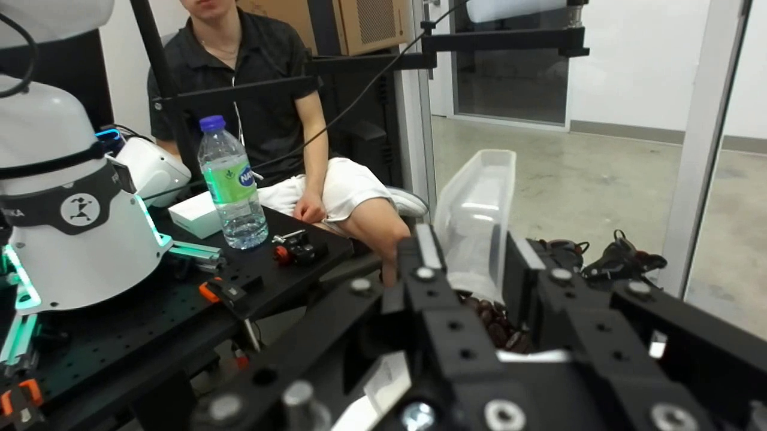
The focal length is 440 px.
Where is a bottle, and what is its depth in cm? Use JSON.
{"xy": [233, 183], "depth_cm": 67.0}
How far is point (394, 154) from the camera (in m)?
2.526
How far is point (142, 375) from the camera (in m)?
0.468
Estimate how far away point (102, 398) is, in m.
0.445
